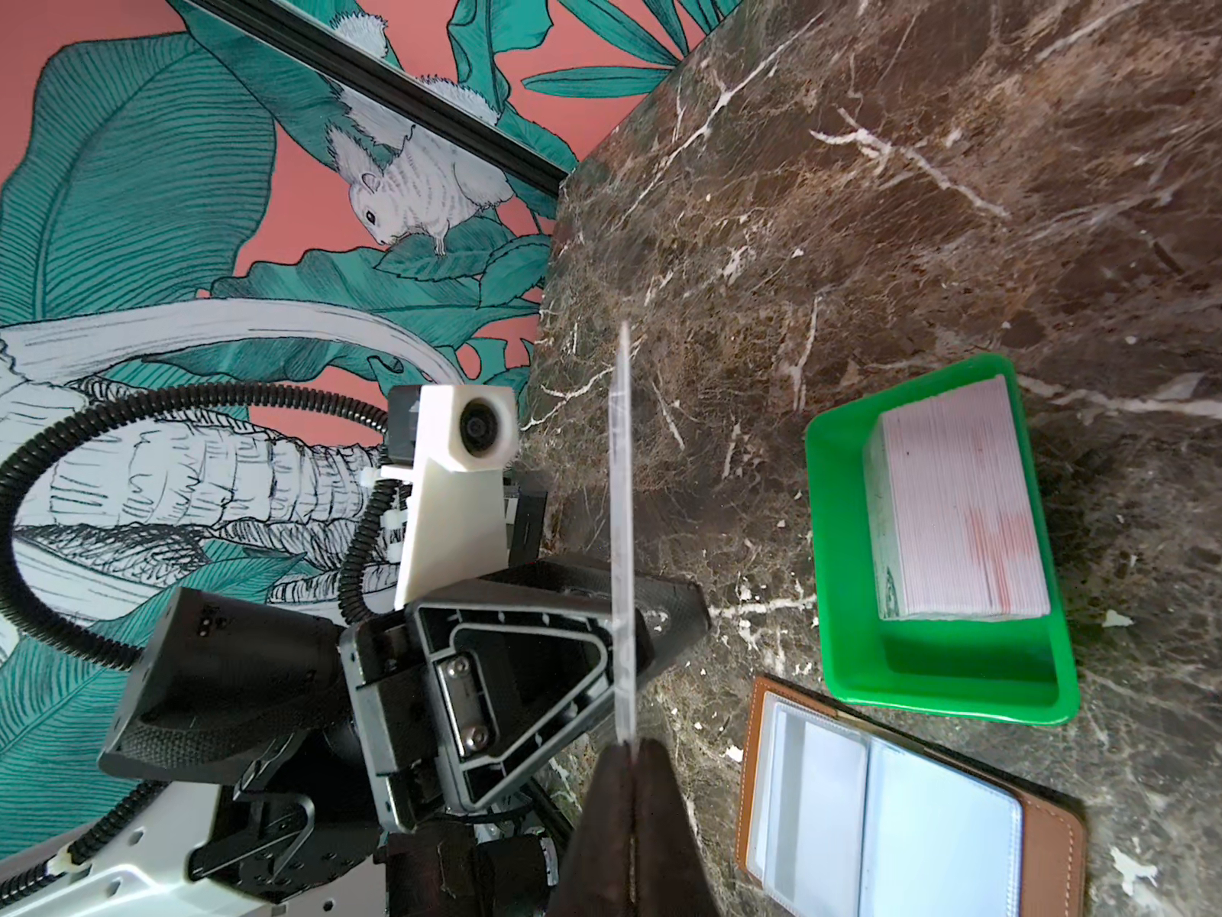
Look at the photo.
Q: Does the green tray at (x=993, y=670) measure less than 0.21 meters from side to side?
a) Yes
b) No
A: a)
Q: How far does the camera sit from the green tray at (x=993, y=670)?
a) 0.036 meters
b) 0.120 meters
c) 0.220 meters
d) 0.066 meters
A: c)
